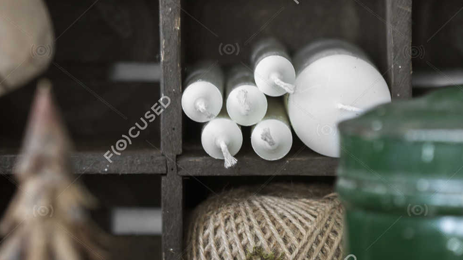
The white pillar candle at <332, 91> — depth?
1. 66.1 cm
2. 332.8 cm
3. 194.2 cm
4. 113.3 cm
1. 66.1 cm

I'm about to grab the white pillar candle at <332, 91>. How wide is it?
1. 6.0 cm
2. 23.7 cm
3. 11.9 cm
1. 6.0 cm

